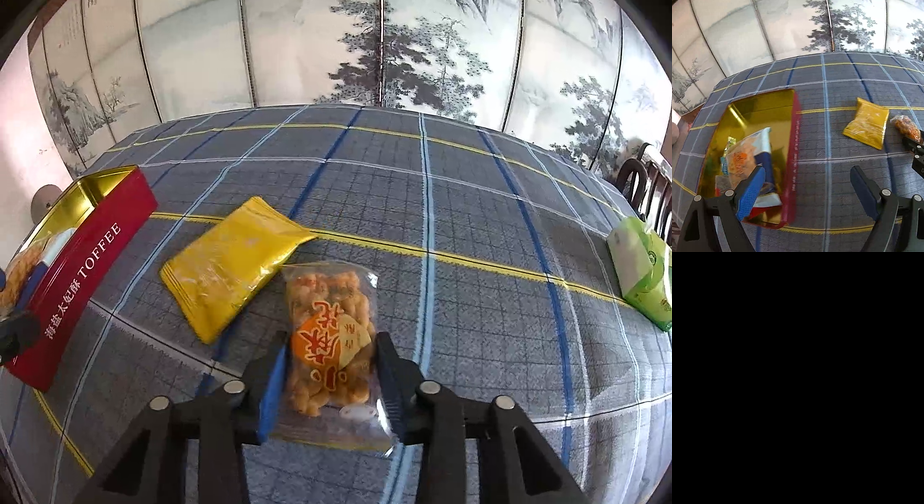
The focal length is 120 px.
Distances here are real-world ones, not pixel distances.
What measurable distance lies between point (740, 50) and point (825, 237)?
117.2 cm

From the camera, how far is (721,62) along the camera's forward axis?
0.856 meters

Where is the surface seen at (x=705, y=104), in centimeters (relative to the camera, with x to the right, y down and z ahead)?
(-42.9, -10.6, 45.1)

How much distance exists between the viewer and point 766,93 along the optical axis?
0.250 meters

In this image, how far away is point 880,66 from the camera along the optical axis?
32.2cm

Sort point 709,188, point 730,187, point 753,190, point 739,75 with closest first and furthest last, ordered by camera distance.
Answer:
point 753,190, point 730,187, point 709,188, point 739,75

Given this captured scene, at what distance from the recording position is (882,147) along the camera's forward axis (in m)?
0.170

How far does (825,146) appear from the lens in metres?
0.200

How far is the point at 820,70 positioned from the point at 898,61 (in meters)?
0.351

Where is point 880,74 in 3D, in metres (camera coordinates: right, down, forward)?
(0.244, -0.163, 0.292)

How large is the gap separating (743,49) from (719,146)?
3.092 ft

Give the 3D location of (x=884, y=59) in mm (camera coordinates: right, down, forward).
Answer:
(334, -275, 353)

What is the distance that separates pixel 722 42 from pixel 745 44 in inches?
8.56

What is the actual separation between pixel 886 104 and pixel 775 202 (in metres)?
0.278

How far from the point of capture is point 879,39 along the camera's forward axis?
0.668 metres

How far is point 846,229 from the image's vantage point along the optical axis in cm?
11.3

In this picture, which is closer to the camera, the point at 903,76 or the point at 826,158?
the point at 826,158

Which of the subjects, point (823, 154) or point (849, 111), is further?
point (849, 111)

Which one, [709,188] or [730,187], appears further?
[709,188]

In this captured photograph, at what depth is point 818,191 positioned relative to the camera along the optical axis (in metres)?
0.159

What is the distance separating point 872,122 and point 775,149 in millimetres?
179

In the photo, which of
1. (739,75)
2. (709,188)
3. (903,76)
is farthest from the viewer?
(739,75)

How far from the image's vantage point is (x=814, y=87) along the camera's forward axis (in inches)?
12.07
